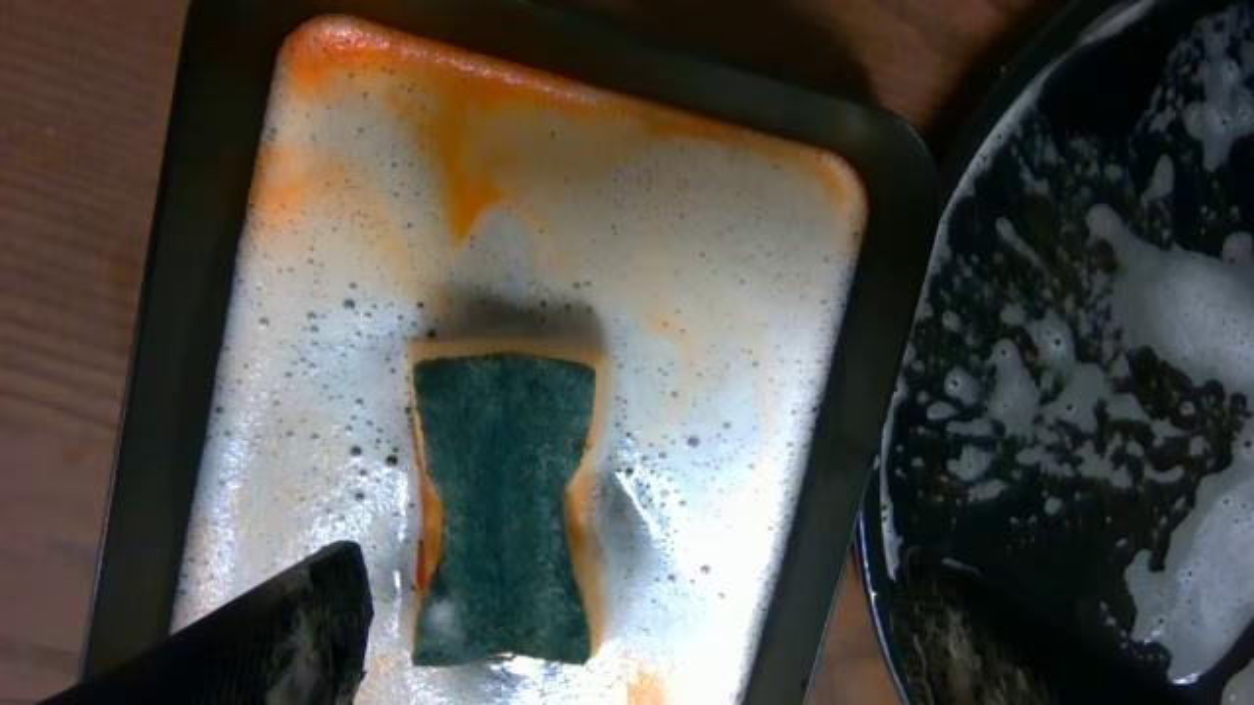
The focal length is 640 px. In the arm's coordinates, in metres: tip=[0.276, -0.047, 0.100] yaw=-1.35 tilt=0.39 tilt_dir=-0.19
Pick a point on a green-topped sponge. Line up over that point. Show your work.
Green-topped sponge: pixel (504, 504)
Going straight down, the gripper lands at: (582, 450)
Error right in the image ~ -0.021 m
Error up in the image ~ -0.014 m
Image right, in the arm's axes = (cos(yaw), sin(yaw)) = (cos(-1.35), sin(-1.35)) = (0.219, -0.976)
Image up, in the arm's axes = (-sin(yaw), cos(yaw)) = (0.976, 0.219)
Move = error right * image right + error up * image up = -0.021 * (0.219, -0.976) + (-0.014) * (0.976, 0.219) = (-0.018, 0.017) m
Target = tip + move = (0.276, -0.047) + (-0.018, 0.017) = (0.258, -0.030) m
Distance to move = sqrt((-0.018)**2 + 0.017**2) = 0.025 m
Lined up before moving (within 0.02 m)? 0.025 >= 0.02, so no
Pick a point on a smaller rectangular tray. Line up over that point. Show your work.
Smaller rectangular tray: pixel (167, 392)
Going straight down, the gripper lands at: (582, 450)
Error right in the image ~ -0.112 m
Error up in the image ~ 0.014 m
Image right, in the arm's axes = (cos(yaw), sin(yaw)) = (cos(-1.35), sin(-1.35)) = (0.219, -0.976)
Image up, in the arm's axes = (-sin(yaw), cos(yaw)) = (0.976, 0.219)
Move = error right * image right + error up * image up = -0.112 * (0.219, -0.976) + 0.014 * (0.976, 0.219) = (-0.011, 0.112) m
Target = tip + move = (0.276, -0.047) + (-0.011, 0.112) = (0.265, 0.065) m
Distance to move = sqrt((-0.011)**2 + 0.112**2) = 0.113 m
Lined up before moving (within 0.02 m)? 0.113 >= 0.02, so no
